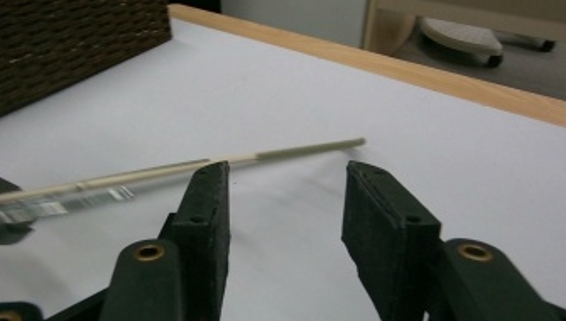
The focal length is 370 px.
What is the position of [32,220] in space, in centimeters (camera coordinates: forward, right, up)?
(20.6, -14.9, -3.6)

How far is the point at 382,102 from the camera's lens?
40.3 centimetres

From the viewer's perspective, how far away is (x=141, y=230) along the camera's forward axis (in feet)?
0.882

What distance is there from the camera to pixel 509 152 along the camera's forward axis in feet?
1.110

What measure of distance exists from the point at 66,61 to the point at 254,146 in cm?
26.3

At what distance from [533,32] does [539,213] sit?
1.203m

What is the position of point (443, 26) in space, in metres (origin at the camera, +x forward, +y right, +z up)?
(1.772, 0.742, 0.624)

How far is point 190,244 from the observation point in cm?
7.2

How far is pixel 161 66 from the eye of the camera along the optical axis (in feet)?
1.556

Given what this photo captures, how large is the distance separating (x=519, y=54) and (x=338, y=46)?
1.652 meters

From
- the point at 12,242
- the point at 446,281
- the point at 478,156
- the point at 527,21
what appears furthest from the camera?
the point at 527,21

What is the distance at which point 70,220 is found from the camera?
27.5cm

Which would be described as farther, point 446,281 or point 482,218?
point 482,218

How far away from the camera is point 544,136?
0.356 m

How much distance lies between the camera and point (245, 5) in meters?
1.722

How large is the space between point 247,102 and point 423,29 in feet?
5.477

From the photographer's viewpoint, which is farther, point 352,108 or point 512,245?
point 352,108
